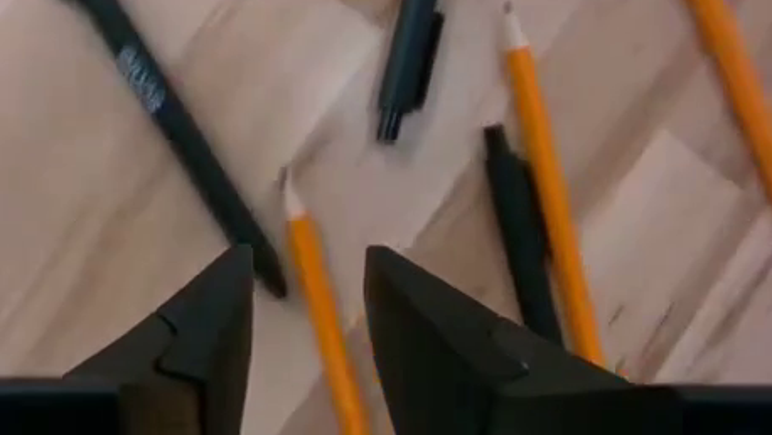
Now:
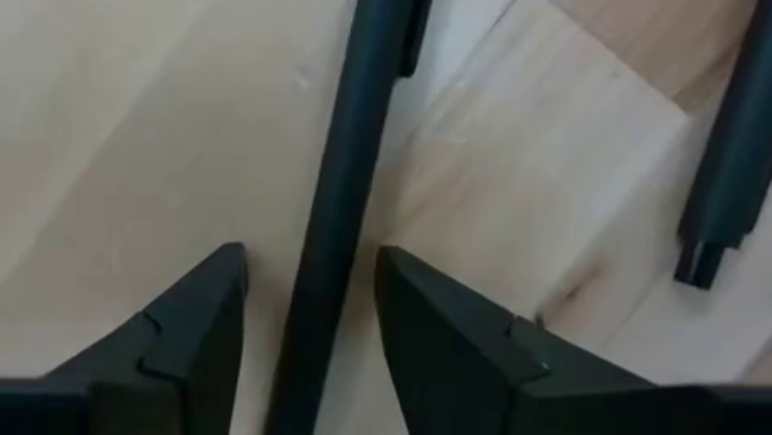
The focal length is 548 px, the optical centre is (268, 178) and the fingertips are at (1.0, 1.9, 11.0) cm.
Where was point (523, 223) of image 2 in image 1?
[274, 104]
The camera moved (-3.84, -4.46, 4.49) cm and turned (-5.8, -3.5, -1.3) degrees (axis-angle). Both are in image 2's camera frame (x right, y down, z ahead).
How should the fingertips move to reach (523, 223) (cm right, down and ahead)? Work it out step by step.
Match in image 1: (274, 104)
Lens distortion: small
Corrected for the turn = (274, 104) rotated by (5.8, 3.5, 1.3) degrees = (310, 47)
Disparity in x = 310 − 523 = -213 px
Pixels from centre = 310 − 268 = 42 px
Depth = (focal length × move right − pixels from centre × move ahead) ÷ disparity = (548 × (-3.84) − 42 × 4.49) ÷ (-213) = (-2104.32 − 188.58) ÷ (-213) = -2292.9 ÷ (-213) = 10.8 cm
Right of the camera = (x − centre x) × depth ÷ focal length = (523 − 268) × 10.8 ÷ 548 = 5.0 cm
Down from the camera = (y − centre y) × depth ÷ focal length = (223 − 178) × 10.8 ÷ 548 = 0.9 cm
From the fingertips = (right, down, depth) − fingertips = (5.0, 0.9, 10.8) − (1.0, 1.9, 11.0) = (4.0, -1.0, -0.2) cm
Is that point where the fingertips would close? maybe
